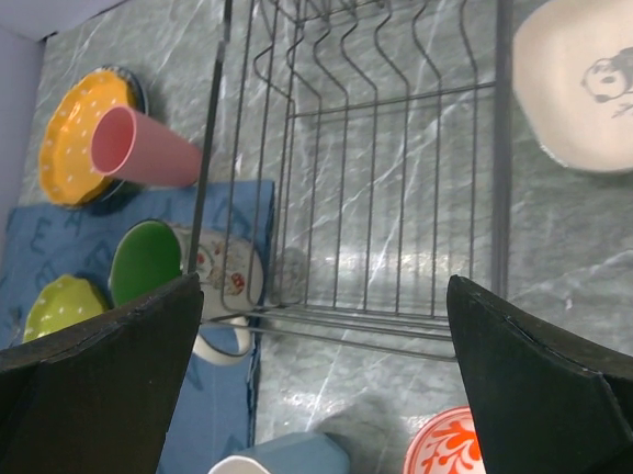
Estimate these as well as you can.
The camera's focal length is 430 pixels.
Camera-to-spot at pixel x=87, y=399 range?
8.6 cm
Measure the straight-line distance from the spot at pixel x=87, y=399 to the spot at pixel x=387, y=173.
35.1 cm
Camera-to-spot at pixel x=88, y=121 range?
63.1 cm
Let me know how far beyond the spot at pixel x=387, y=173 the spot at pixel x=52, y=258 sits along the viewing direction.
26.4 cm
